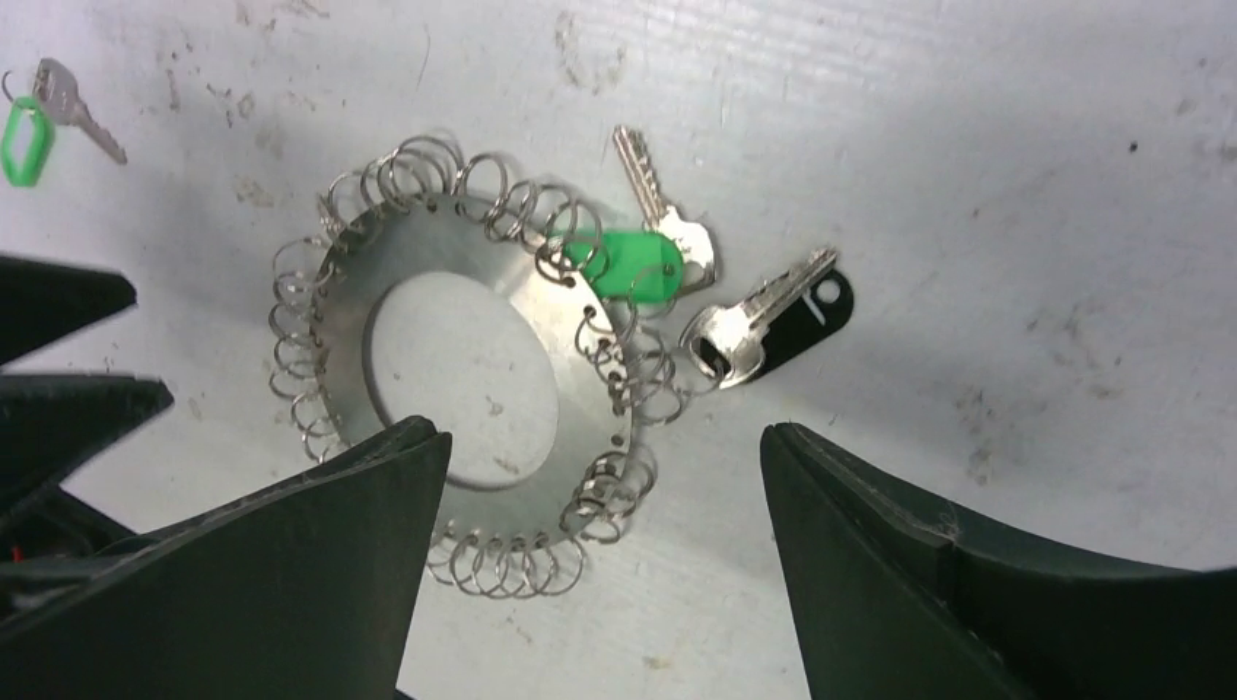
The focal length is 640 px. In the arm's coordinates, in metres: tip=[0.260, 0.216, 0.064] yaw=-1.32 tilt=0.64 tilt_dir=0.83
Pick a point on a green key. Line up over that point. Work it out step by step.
Green key: pixel (646, 258)
Spot straight below the gripper: (674, 347)
Error right in the picture ≈ -0.009 m
Error up in the picture ≈ 0.028 m
Picture right, in the arm's axes = (cos(yaw), sin(yaw)) = (cos(-1.32), sin(-1.32)) = (0.248, -0.969)
Picture up, in the arm's axes = (-sin(yaw), cos(yaw)) = (0.969, 0.248)
Move = error right · picture right + error up · picture up = -0.009 · (0.248, -0.969) + 0.028 · (0.969, 0.248) = (0.025, 0.016) m
New position = tip + move = (0.260, 0.216) + (0.025, 0.016) = (0.285, 0.232) m
Distance to move = √(0.025² + 0.016²) = 0.030 m
Lined up before moving (within 0.02 m)? 0.030 ≥ 0.02, so no
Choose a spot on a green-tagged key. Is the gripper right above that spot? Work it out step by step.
Green-tagged key: pixel (28, 130)
Spot straight below the gripper: (674, 347)
Error right in the picture ≈ -0.304 m
Error up in the picture ≈ 0.063 m
Picture right, in the arm's axes = (cos(yaw), sin(yaw)) = (cos(-1.32), sin(-1.32)) = (0.248, -0.969)
Picture up, in the arm's axes = (-sin(yaw), cos(yaw)) = (0.969, 0.248)
Move = error right · picture right + error up · picture up = -0.304 · (0.248, -0.969) + 0.063 · (0.969, 0.248) = (-0.014, 0.310) m
New position = tip + move = (0.260, 0.216) + (-0.014, 0.310) = (0.246, 0.526) m
Distance to move = √((-0.014)² + 0.310²) = 0.310 m
Lined up (within 0.02 m)? 0.310 ≥ 0.02, so no
